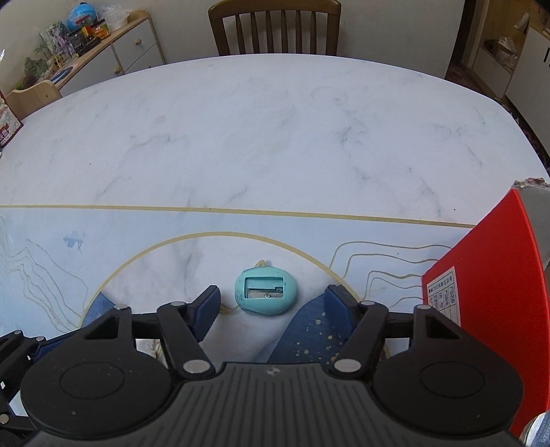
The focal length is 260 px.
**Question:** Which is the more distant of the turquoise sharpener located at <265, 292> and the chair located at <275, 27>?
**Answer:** The chair

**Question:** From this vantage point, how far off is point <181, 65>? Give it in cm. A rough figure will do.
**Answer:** Roughly 35 centimeters

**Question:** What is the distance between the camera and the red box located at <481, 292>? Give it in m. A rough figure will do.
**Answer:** Roughly 0.09 meters

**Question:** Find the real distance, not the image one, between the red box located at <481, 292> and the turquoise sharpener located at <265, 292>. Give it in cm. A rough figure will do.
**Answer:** Roughly 12 centimeters

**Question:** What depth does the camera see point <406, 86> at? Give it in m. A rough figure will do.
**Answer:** Roughly 0.28 meters

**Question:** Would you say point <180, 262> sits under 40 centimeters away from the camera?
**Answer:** Yes

